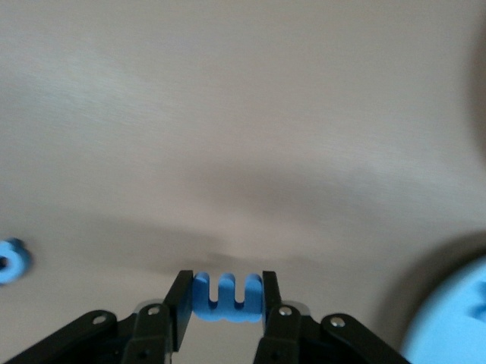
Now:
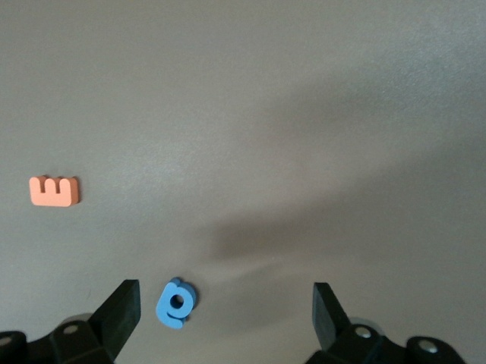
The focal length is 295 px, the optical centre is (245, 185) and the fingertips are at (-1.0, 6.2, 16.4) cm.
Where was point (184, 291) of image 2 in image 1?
[16, 258]
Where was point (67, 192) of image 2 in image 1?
out of view
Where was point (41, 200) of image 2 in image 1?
out of view
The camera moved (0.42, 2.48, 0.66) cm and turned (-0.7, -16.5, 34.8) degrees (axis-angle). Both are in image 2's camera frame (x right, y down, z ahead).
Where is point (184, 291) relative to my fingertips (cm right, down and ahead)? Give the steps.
In image 1: (16, 258)
Lens distortion: small
Corrected for the turn = (16, 258) rotated by (0.7, 16.5, -34.8) degrees = (193, 324)
Parallax in y = 324 - 291 = 33 px
Pixels from centre = 324 - 185 = 139 px
Depth = (focal length · move down - pixels from centre · move ahead) / parallax = (295 · 2.48 - 139 · 0.66) / 33 = (731.6 - 91.74) / 33 = 639.86 / 33 = 19.4 cm
Right of the camera = (x - centre x) · depth / focal length = (184 - 245) · 19.4 / 295 = -4.0 cm
Down from the camera = (y - centre y) · depth / focal length = (291 - 185) · 19.4 / 295 = 7.0 cm
Offset = (right, down, depth) - fingertips = (-4.0, 7.0, 19.4) - (-1.0, 6.2, 16.4) = (-3.0, 0.8, 3.0) cm
Between the fingers? no
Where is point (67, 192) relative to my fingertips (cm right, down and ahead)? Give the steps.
In image 1: out of view, so can't triangulate
Estimated depth ≈ 20.3 cm
Right of the camera = (x - centre x) · depth / focal length = (67 - 245) · 20.3 / 295 = -12.2 cm
Down from the camera = (y - centre y) · depth / focal length = (192 - 185) · 20.3 / 295 = 0.5 cm
Offset = (right, down, depth) - fingertips = (-12.2, 0.5, 20.3) - (-1.0, 6.2, 16.4) = (-11.2, -5.7, 3.9) cm
Between the fingers? no
